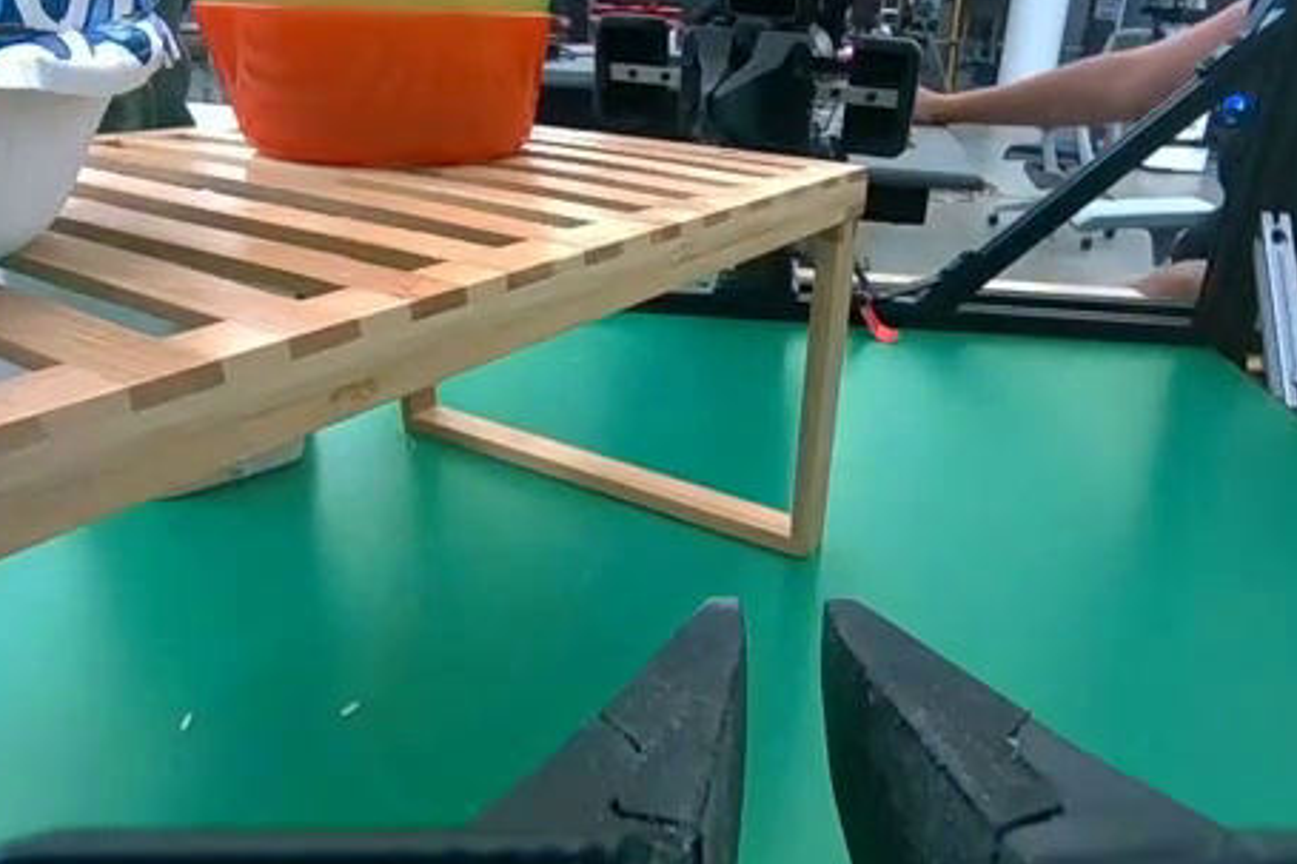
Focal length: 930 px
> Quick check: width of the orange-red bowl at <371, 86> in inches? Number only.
1.8
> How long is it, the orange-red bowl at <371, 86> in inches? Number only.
3.9
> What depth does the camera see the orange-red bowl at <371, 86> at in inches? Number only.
11.2
